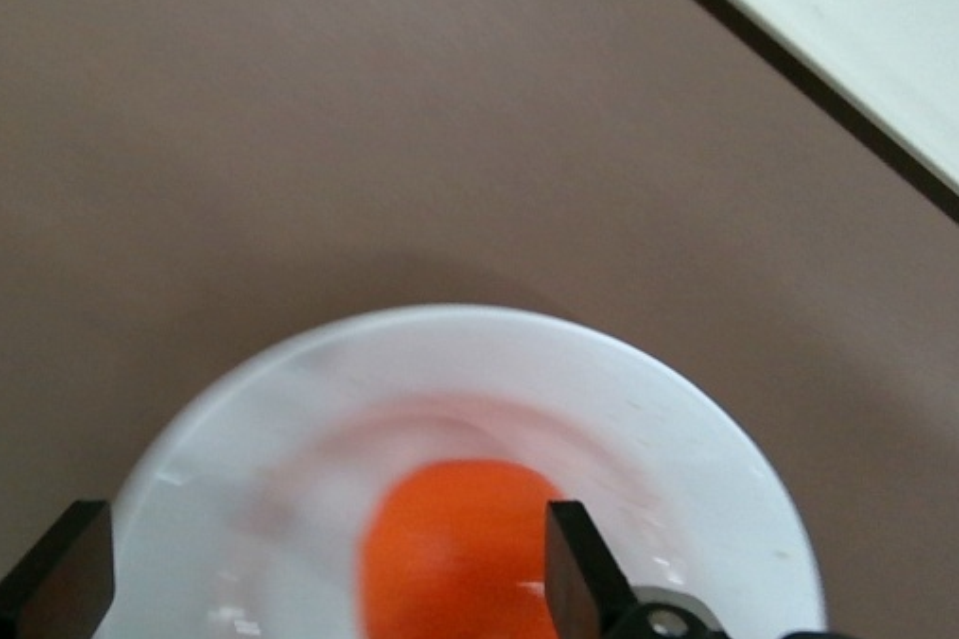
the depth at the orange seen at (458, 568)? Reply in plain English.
The estimated depth of the orange seen at (458, 568) from the camera is 8.9 inches.
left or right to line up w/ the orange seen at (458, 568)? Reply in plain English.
Aligning the TCP with the orange seen at (458, 568) requires a shift to the right.
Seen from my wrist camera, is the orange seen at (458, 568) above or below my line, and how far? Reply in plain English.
The up/down move of the end effector in its own frame that lines it up with the orange seen at (458, 568) is 1.7 inches down.
